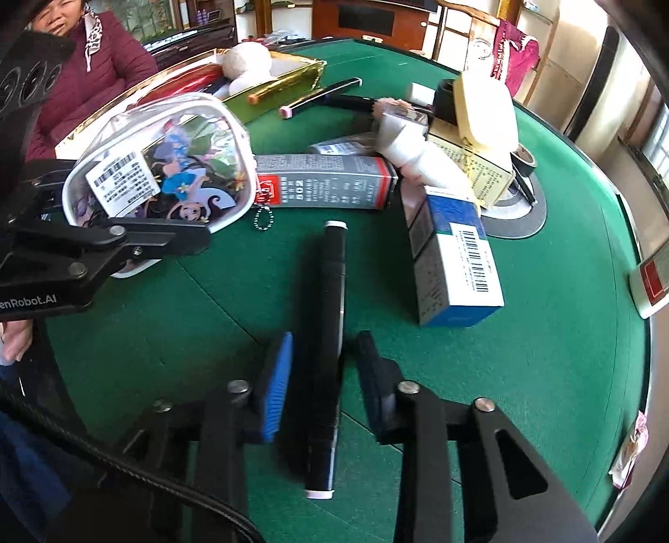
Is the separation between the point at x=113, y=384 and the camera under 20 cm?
yes
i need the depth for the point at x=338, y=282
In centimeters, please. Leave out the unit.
13.2
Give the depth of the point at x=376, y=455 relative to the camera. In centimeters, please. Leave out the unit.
10.3
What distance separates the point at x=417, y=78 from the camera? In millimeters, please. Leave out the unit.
325
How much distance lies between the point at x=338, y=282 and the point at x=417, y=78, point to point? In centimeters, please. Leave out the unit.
42.3
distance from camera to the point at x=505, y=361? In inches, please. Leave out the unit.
4.7
